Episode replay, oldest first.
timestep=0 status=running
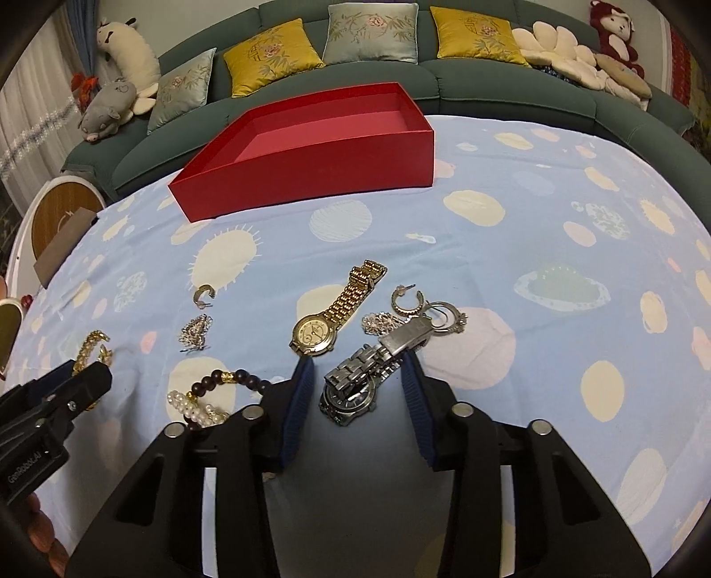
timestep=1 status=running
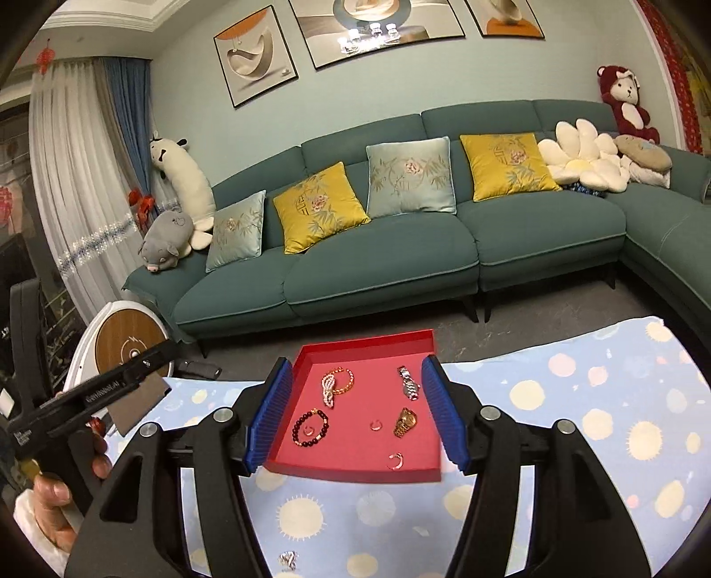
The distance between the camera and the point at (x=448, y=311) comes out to 114.6 cm.
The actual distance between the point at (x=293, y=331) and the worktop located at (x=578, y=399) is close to 128.7 cm.
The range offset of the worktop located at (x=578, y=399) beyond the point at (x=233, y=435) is 18.7 cm.
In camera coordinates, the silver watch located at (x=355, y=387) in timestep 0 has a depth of 11.6 cm.
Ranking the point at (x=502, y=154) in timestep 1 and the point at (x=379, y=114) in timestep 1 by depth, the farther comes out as the point at (x=379, y=114) in timestep 1.
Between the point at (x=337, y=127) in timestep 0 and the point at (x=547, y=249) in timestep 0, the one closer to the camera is the point at (x=547, y=249) in timestep 0.
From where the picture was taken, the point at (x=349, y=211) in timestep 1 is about 123.0 cm away.
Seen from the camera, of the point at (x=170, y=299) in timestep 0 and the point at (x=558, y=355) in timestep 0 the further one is the point at (x=170, y=299) in timestep 0.
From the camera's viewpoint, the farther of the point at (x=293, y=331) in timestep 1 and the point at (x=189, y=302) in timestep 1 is the point at (x=293, y=331) in timestep 1.
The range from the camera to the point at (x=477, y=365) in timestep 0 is 11.7 cm.
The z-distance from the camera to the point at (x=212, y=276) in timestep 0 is 18.4 cm.
